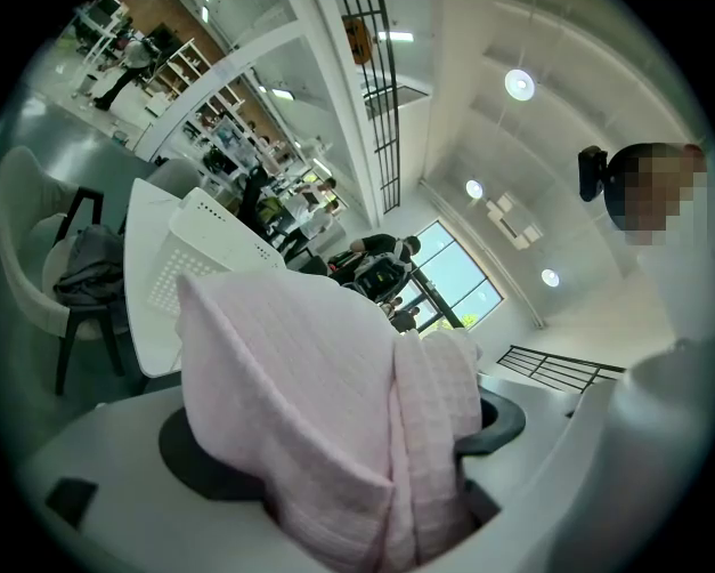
By my estimate, the surface at (373, 225) is 567 cm from the camera.
The distance of the surface at (373, 225) from the surface at (282, 164) is about 372 cm.
The camera's distance to the surface at (438, 298) is greater than its distance to the surface at (282, 164) by 287 cm.
